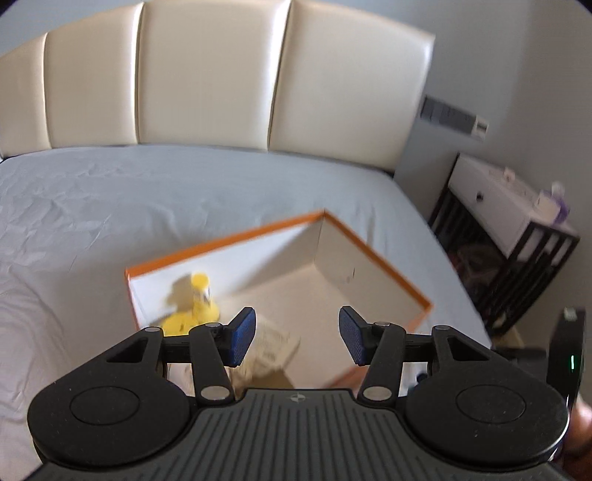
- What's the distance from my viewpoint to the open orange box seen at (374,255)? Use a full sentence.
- Judging by eye, the open orange box seen at (374,255) is 35.1cm from the camera.
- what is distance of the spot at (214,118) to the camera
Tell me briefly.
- The spot at (214,118) lies at roughly 78.1cm from the camera.
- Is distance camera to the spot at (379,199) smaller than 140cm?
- yes
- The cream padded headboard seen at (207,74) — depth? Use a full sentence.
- The z-distance from the camera to the cream padded headboard seen at (207,74) is 68.5cm.
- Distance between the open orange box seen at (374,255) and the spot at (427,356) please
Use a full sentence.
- The segment joining the open orange box seen at (374,255) and the spot at (427,356) has a length of 27.1cm.
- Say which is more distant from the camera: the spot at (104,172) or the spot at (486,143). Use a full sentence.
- Between the spot at (104,172) and the spot at (486,143), the one lying at greater depth is the spot at (486,143).
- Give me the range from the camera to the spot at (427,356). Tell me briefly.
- From the lens, the spot at (427,356) is about 8.6cm away.
